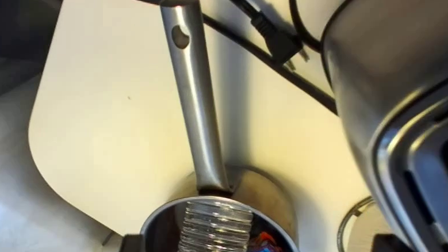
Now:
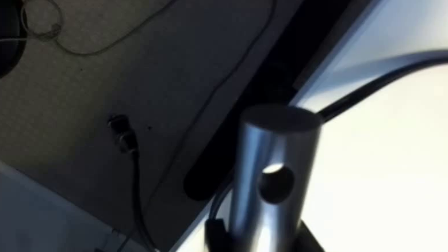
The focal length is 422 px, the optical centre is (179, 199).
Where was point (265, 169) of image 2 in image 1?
moved
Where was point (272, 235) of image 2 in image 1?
moved
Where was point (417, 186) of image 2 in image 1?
out of view
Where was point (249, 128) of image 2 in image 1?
moved
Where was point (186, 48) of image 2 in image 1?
out of view
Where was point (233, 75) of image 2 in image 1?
out of view
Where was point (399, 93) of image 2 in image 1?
out of view
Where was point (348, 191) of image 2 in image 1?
out of view
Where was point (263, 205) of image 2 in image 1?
moved
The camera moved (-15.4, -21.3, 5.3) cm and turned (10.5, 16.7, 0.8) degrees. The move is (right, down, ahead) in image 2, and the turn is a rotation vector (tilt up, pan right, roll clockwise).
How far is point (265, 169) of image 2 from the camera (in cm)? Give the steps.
Match in image 1: it moved, so can't triangulate
Depth ≈ 13.2 cm
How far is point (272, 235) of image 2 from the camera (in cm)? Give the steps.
Match in image 1: it moved, so can't triangulate
Depth ≈ 14.3 cm
